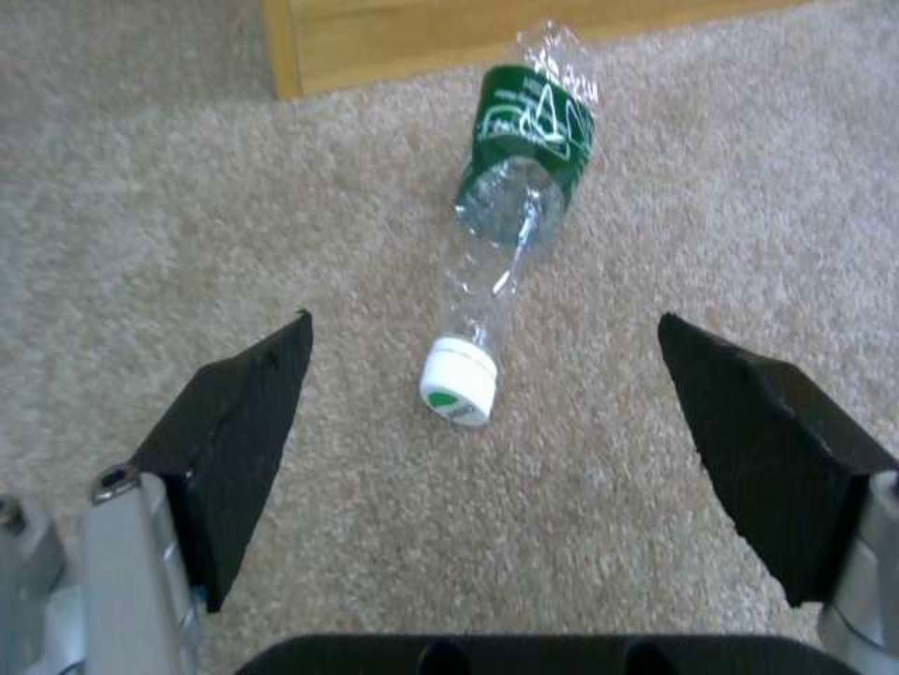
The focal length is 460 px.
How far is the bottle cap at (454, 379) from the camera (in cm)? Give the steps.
Physical size ≈ 3.1 cm
Edge pixels: (423, 372), (495, 390)
Apparent size = √((495 − 423)² + (390 − 372)²) = 74 px
Depth = focal length × physical size / apparent size = 460 × 3.1 / 74 = 19.3 cm
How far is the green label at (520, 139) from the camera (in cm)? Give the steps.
Physical size ≈ 6.2 cm
Edge pixels: (474, 129), (590, 154)
Apparent size = √((590 − 474)² + (154 − 129)²) = 119 px
Depth = focal length × physical size / apparent size = 460 × 6.2 / 119 = 24.0 cm
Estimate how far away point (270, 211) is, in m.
0.263
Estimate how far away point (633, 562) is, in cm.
19.2
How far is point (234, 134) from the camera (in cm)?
28.9
